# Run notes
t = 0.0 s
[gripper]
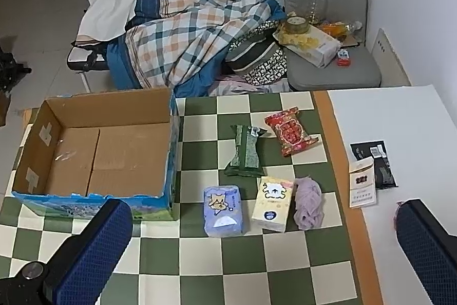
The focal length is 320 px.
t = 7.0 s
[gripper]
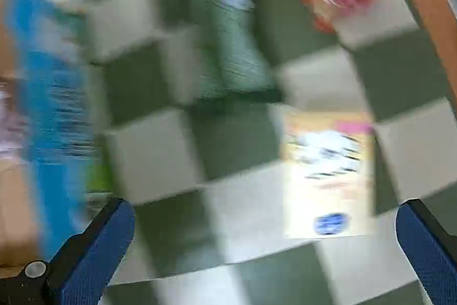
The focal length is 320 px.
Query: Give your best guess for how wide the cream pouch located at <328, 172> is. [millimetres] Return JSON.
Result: {"result_mm": 66}
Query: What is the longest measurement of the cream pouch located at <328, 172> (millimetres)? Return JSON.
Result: {"result_mm": 93}
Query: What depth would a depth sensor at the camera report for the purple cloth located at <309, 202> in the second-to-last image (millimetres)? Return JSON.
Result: {"result_mm": 563}
